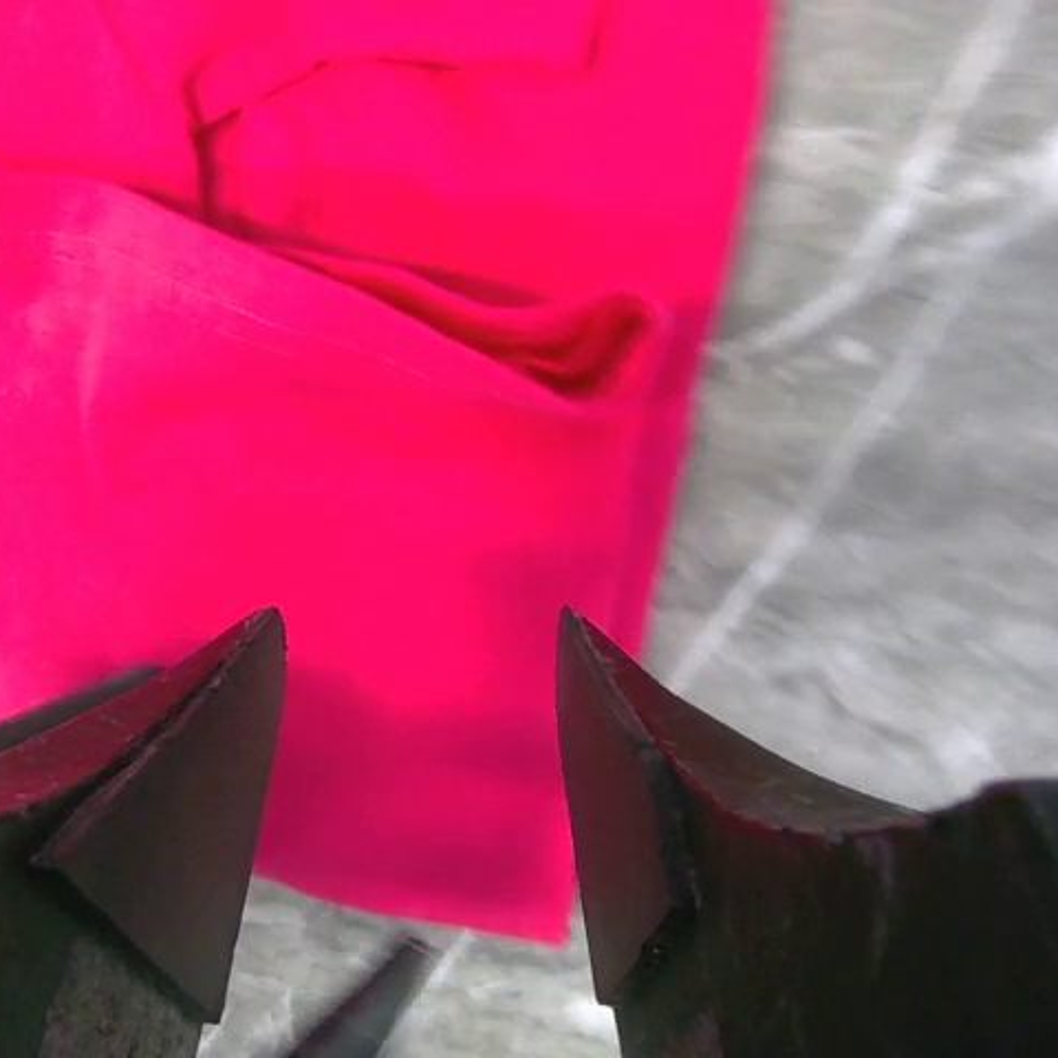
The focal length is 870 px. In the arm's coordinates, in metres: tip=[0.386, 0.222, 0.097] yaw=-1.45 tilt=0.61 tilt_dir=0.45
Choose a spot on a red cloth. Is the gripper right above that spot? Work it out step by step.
Red cloth: pixel (309, 307)
Going straight down, the gripper lands at: (490, 519)
Offset right in the picture ≈ -0.041 m
Offset up in the picture ≈ 0.050 m
Picture right, in the arm's axes = (cos(yaw), sin(yaw)) = (cos(-1.45), sin(-1.45)) = (0.121, -0.993)
Picture up, in the arm's axes = (-sin(yaw), cos(yaw)) = (0.993, 0.121)
Move = offset right × picture right + offset up × picture up = -0.041 × (0.121, -0.993) + 0.050 × (0.993, 0.121) = (0.045, 0.047) m
Target = tip + move = (0.386, 0.222) + (0.045, 0.047) = (0.431, 0.269) m
Length of the move = √(0.045² + 0.047²) = 0.065 m
Lined up (within 0.02 m)? 0.065 ≥ 0.02, so no
